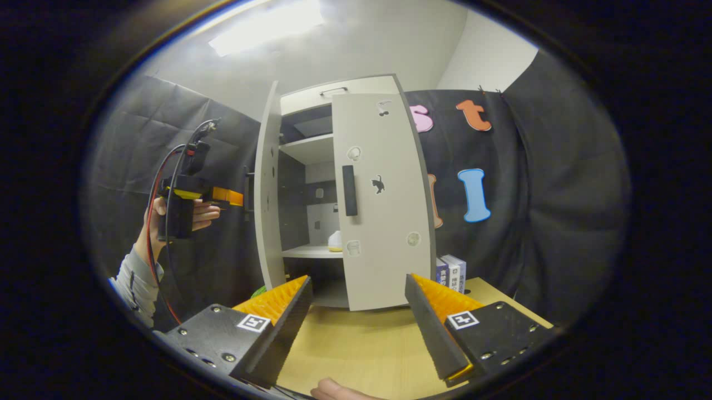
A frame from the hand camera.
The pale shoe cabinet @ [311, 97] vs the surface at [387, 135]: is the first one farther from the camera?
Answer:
yes
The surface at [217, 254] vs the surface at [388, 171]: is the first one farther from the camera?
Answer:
yes
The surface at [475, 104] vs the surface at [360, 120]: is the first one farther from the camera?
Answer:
yes
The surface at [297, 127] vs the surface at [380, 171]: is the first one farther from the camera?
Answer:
yes
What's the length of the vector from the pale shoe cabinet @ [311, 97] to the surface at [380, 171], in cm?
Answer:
49.0
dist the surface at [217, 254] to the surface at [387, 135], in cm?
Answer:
106.4
